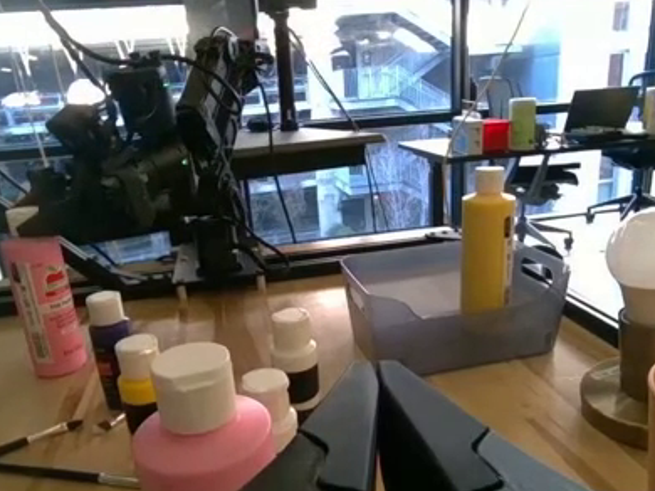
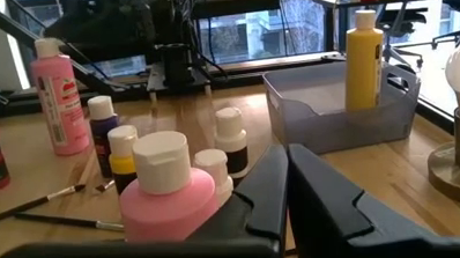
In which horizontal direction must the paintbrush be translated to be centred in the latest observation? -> right
